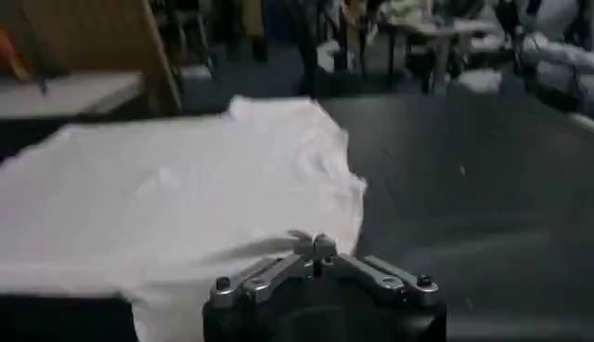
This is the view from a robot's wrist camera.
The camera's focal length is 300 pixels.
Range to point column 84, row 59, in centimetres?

around 144.6 cm

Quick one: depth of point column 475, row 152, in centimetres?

around 45.9 cm

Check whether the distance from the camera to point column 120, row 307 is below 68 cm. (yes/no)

yes

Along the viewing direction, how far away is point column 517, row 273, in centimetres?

around 27.1 cm

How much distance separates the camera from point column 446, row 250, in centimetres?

around 30.2 cm

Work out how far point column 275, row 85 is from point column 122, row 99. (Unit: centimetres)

around 293.6 cm

